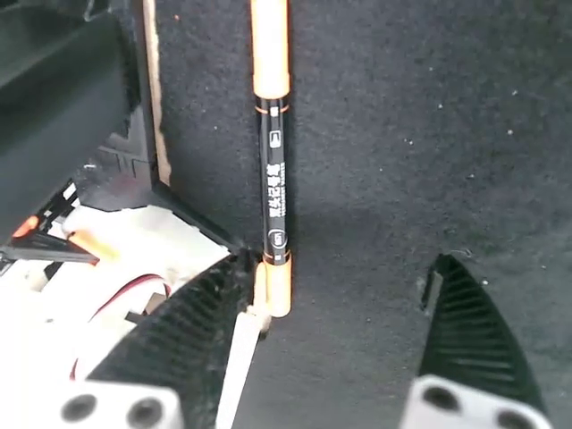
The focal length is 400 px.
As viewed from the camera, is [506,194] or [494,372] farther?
[506,194]

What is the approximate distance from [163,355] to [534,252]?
0.444 feet

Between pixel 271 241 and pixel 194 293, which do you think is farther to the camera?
pixel 271 241

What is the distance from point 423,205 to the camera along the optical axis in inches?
5.80

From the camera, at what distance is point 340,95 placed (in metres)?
0.13

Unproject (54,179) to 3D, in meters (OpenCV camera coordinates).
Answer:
(-0.064, -0.008, 0.116)

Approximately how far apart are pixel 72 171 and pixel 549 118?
14.1 centimetres

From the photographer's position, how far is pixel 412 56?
0.374 feet

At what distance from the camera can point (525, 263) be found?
15.5 centimetres

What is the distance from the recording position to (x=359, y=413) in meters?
0.27

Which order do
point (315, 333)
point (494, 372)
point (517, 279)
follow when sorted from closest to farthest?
point (494, 372), point (517, 279), point (315, 333)

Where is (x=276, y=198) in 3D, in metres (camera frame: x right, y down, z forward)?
(-0.002, -0.004, 0.149)

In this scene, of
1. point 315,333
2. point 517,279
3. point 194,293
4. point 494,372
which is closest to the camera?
point 494,372

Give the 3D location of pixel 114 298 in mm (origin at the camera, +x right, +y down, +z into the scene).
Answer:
(-70, 38, 172)

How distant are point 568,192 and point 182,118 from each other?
0.13 meters

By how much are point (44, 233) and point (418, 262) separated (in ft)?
0.51

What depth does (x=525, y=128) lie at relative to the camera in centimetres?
12.1

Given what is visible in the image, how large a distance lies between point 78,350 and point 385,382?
6.53 inches

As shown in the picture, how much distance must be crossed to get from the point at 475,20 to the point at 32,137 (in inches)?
4.56

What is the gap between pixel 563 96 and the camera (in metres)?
0.11

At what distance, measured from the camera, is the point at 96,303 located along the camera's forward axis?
0.573 ft

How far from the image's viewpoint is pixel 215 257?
18.2cm

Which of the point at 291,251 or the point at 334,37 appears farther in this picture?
the point at 291,251
